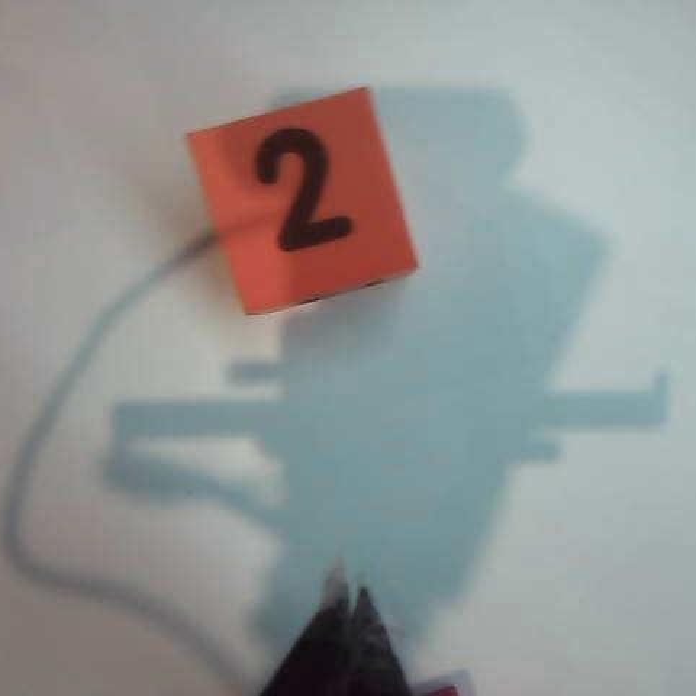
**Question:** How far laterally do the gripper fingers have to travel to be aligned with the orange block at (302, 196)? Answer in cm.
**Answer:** Maybe 2.3 cm left.

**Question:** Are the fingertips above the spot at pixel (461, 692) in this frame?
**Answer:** Yes.

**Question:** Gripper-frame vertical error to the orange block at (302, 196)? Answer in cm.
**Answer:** Move 2.3 cm up.

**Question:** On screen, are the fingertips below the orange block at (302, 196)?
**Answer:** Yes.

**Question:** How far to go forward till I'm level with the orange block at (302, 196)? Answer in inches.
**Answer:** Something like 4.3 in.

